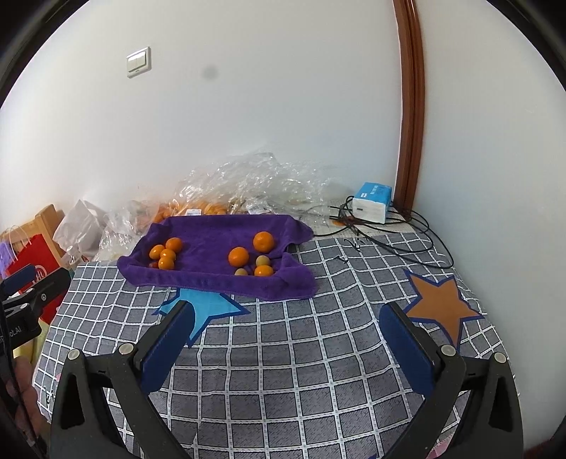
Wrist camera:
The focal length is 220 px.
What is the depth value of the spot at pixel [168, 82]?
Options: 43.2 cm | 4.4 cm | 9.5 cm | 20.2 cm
43.2 cm

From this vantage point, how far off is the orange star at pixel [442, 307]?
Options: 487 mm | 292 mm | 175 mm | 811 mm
292 mm

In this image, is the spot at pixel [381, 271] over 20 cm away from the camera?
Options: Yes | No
Yes

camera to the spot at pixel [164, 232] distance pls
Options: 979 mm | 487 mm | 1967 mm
487 mm

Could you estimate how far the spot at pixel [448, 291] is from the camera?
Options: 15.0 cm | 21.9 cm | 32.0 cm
32.0 cm

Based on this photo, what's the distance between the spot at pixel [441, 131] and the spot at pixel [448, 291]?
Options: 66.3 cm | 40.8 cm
40.8 cm

